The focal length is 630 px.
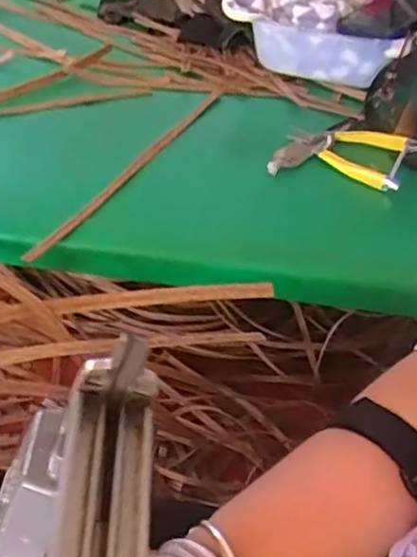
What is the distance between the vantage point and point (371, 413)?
331 mm

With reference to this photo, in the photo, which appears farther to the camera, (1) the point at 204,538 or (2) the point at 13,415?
(2) the point at 13,415

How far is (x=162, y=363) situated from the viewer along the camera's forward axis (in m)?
1.036

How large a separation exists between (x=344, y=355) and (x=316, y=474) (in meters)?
0.722

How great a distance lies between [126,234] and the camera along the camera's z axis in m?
0.574

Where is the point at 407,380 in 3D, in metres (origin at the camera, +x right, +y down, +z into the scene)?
(0.109, 0.055, 0.335)

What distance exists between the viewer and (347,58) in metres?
0.690

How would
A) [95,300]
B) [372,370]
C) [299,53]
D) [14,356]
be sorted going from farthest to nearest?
[372,370] → [299,53] → [95,300] → [14,356]

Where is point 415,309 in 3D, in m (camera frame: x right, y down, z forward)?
(0.181, 0.027, 0.541)

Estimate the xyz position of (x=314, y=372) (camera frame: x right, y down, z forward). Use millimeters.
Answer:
(172, 153, 1011)

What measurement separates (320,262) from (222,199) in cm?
12.0

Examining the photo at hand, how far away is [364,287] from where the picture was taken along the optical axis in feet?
1.792

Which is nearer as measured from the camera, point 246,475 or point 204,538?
point 204,538

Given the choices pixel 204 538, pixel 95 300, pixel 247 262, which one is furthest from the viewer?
pixel 247 262

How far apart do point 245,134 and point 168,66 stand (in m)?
0.180

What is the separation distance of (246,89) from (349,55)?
0.124 meters

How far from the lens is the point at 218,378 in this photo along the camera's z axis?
3.377 ft

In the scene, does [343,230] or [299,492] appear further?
[343,230]

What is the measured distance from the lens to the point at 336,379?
101.4 centimetres

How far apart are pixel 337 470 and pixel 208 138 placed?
1.424 ft

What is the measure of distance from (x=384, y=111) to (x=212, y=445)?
0.531 m

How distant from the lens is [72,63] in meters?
0.785

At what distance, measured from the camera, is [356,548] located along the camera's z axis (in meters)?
0.290
